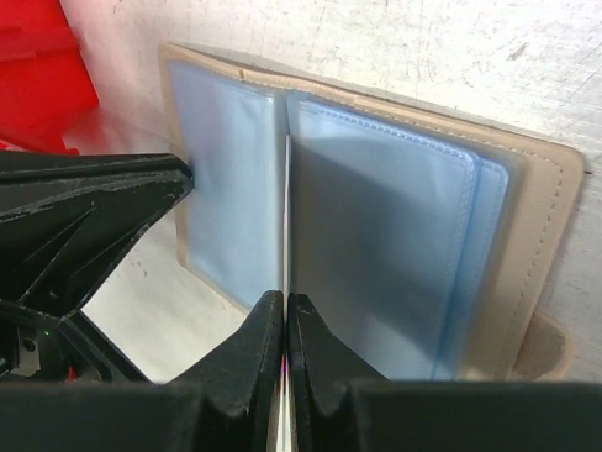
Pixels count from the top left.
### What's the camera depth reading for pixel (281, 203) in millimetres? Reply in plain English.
Somewhere near 168 millimetres.

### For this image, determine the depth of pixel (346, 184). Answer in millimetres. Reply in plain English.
Roughly 145 millimetres from the viewpoint.

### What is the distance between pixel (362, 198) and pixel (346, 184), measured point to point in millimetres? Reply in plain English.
Approximately 7 millimetres.

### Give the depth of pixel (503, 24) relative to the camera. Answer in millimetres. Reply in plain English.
It's about 103 millimetres away.

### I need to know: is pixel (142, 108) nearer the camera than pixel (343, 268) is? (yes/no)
No

